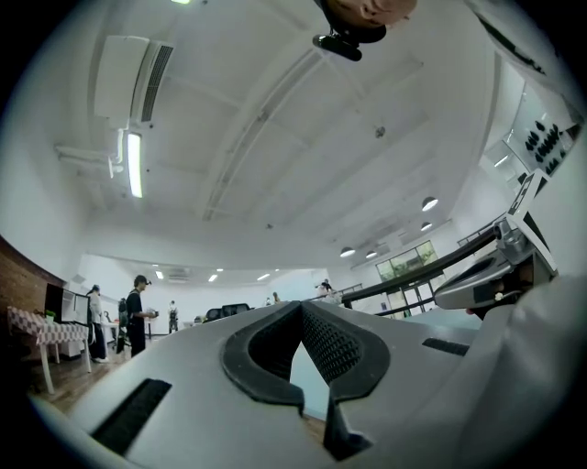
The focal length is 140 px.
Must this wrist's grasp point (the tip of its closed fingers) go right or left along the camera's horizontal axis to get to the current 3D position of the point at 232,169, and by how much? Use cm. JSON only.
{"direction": "left", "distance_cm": 119.9}

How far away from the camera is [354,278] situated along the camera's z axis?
5.527 metres

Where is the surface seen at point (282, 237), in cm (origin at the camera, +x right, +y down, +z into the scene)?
(-50.1, 18.3, 453.3)

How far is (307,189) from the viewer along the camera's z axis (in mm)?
3231

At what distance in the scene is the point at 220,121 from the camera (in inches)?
60.62

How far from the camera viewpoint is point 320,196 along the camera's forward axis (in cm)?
352.9

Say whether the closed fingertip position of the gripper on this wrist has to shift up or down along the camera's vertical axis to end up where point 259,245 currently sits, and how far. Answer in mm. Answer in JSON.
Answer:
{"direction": "down", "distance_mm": 360}

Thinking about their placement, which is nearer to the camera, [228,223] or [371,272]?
[228,223]

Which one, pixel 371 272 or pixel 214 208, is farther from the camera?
pixel 371 272

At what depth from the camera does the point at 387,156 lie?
2.625 metres

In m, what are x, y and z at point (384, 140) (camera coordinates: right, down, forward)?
(1.833, -1.926, 2.286)

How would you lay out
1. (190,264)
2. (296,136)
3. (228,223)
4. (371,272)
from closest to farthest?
(296,136) → (190,264) → (228,223) → (371,272)

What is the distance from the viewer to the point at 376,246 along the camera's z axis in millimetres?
5677

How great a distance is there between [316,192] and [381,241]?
423.7cm

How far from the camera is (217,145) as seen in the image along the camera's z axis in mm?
1847

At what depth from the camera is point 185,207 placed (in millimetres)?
2760

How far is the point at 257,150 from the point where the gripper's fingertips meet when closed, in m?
2.619

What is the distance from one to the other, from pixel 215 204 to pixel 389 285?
3.427 metres

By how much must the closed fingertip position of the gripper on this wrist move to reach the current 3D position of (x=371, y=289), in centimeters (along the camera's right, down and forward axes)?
(56.0, 38.7, 82.0)

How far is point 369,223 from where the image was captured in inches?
185.73

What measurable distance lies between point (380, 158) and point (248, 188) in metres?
3.079

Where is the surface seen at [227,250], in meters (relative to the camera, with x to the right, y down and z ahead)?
(-1.849, 0.492, 3.438)

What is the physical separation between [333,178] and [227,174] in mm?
2298

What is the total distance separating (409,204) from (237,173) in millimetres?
5410

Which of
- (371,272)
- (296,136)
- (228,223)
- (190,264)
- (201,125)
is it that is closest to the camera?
(201,125)

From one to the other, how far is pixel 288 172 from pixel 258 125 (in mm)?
1142
